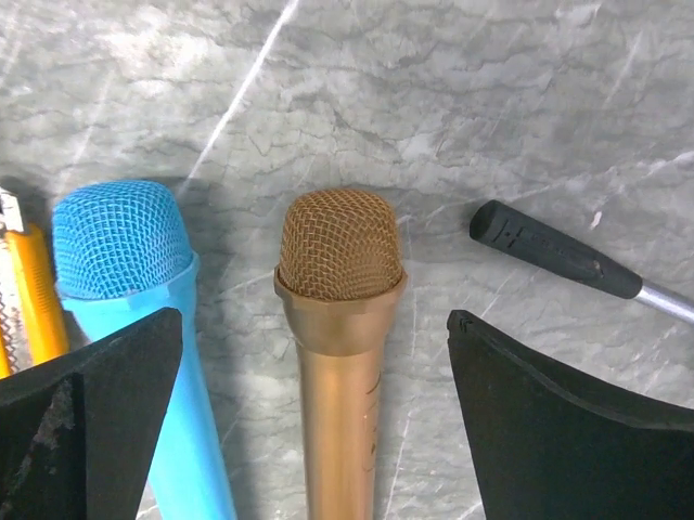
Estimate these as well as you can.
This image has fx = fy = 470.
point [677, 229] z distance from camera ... 21.4 centimeters
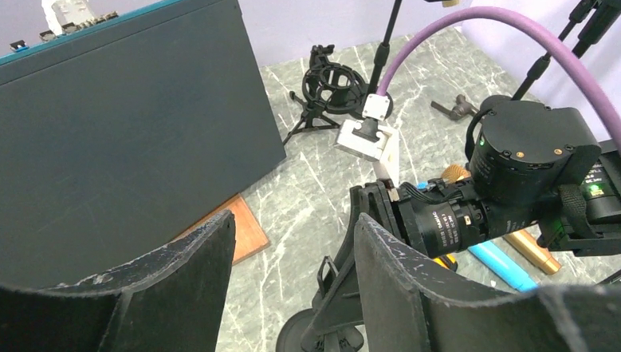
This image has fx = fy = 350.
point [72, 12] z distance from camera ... 42.5 centimeters
